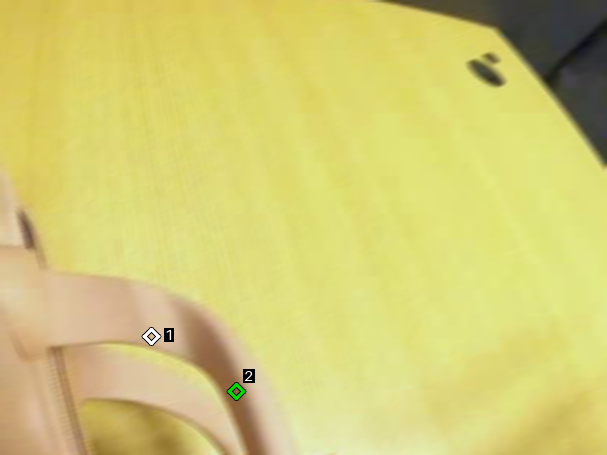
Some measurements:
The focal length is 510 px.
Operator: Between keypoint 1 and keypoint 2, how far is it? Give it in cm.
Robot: 2.8
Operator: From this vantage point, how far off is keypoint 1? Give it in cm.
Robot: 12.1
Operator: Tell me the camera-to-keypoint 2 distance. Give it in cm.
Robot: 11.0
